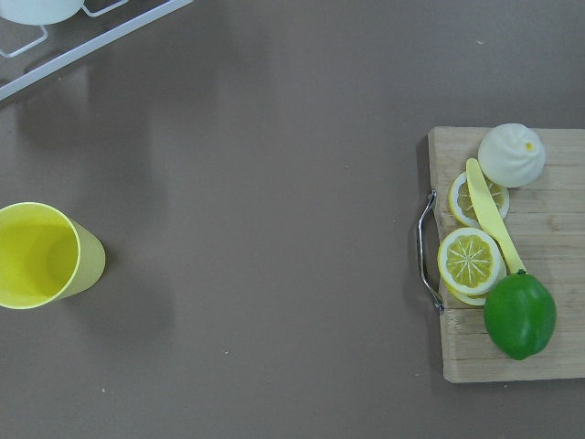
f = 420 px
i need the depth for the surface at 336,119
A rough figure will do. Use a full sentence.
In camera coordinates, the surface at 336,119 has a depth of 17 inches.

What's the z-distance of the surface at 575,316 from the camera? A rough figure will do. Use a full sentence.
The distance from the camera to the surface at 575,316 comes out to 16 inches.

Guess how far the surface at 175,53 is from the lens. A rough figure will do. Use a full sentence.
The photo places the surface at 175,53 at a depth of 17 inches.

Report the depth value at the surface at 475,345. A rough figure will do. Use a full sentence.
The estimated depth of the surface at 475,345 from the camera is 15 inches.

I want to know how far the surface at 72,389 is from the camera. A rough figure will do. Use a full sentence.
The camera is separated from the surface at 72,389 by 15 inches.

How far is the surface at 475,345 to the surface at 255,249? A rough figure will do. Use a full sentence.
Measured in 3D, the distance from the surface at 475,345 to the surface at 255,249 is 9 inches.

